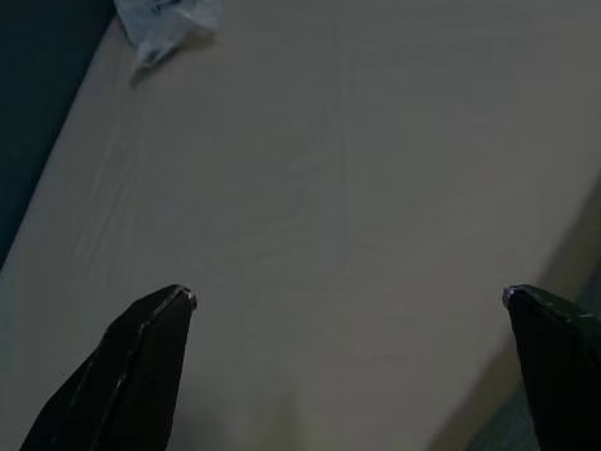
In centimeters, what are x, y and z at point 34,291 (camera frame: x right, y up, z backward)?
(-25.0, -6.2, -49.6)

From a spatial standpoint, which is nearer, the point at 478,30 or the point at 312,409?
the point at 312,409

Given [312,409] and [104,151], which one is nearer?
[312,409]

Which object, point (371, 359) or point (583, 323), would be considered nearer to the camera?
point (583, 323)

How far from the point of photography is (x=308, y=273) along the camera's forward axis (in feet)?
1.381

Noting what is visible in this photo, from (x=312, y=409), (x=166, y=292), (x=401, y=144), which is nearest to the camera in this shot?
(x=166, y=292)

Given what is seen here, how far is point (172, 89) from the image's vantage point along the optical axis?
61.6 centimetres

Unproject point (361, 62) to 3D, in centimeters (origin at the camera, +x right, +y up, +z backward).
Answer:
(6.4, 16.8, -54.9)

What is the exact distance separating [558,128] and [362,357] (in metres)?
0.250

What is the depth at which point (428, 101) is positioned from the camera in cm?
48.9

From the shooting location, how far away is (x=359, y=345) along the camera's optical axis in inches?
14.69

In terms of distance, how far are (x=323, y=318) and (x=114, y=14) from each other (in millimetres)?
578

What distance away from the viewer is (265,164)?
19.88 inches

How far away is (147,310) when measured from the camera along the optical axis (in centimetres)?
9.3

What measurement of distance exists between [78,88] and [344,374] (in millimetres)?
513

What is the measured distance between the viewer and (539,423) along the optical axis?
9.3cm

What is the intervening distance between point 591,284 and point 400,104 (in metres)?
0.269

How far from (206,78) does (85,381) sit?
22.58 inches

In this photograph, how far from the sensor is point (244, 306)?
422 millimetres

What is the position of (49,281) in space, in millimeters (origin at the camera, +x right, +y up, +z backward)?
(-236, -53, -498)

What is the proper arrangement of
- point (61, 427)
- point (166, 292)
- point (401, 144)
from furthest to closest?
point (401, 144), point (166, 292), point (61, 427)

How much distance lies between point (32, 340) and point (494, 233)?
40.0 centimetres

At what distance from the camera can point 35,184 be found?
590mm
